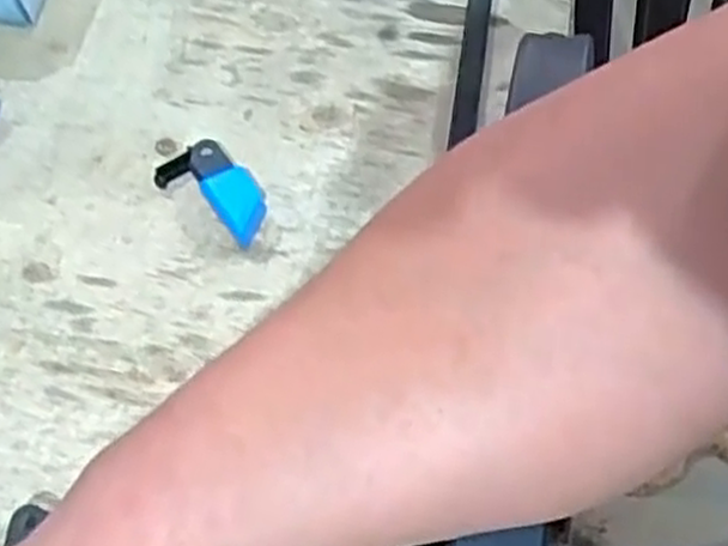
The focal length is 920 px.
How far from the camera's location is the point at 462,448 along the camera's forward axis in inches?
9.27

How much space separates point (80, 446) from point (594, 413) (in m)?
0.501

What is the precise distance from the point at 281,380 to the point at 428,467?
4.6 cm

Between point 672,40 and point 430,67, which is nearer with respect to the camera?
point 672,40

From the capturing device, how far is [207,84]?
82.1 centimetres

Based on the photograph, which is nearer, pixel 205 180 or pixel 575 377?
pixel 575 377

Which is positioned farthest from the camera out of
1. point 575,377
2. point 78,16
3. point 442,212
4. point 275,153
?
point 78,16

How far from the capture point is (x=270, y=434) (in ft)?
0.804

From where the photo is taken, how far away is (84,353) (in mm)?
692

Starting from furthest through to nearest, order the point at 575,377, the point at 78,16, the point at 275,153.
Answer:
1. the point at 78,16
2. the point at 275,153
3. the point at 575,377

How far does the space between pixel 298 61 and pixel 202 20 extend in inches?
4.27

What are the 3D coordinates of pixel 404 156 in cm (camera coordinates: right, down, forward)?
(3.3, -9.6, 75.2)

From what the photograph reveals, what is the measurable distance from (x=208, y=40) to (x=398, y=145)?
0.726ft

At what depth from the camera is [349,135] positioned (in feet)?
2.522

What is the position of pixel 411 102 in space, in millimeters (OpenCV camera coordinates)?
(41, -146, 782)

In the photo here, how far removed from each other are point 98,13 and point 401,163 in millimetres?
346

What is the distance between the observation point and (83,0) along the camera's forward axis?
0.892 m

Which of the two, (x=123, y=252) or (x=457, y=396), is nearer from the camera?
(x=457, y=396)

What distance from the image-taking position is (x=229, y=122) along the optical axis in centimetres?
78.4

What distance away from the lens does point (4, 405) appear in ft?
2.229

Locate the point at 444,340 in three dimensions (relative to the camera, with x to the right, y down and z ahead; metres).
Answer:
(0.021, 0.017, 0.237)

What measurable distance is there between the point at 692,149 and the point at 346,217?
1.672 ft

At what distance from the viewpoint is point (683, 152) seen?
0.231 m
